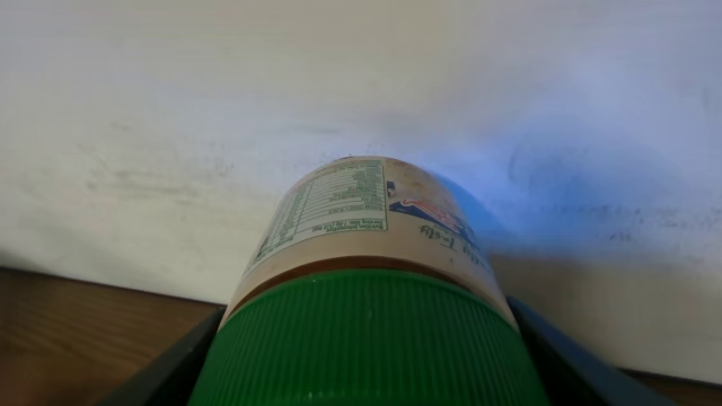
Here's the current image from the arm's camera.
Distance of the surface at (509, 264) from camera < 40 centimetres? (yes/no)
Yes
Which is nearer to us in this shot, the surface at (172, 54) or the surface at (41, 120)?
The surface at (172, 54)
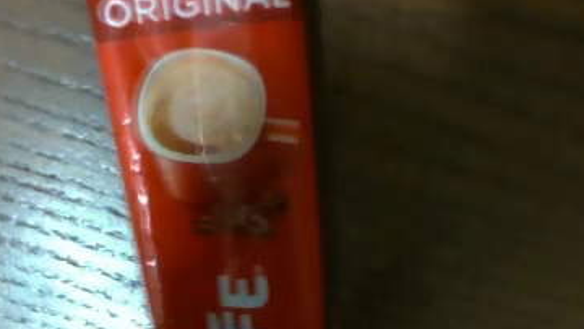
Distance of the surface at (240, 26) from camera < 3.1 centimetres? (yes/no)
No
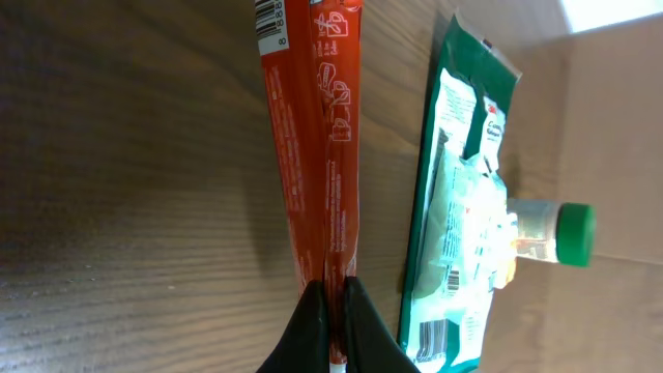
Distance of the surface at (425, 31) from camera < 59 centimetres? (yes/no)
Yes
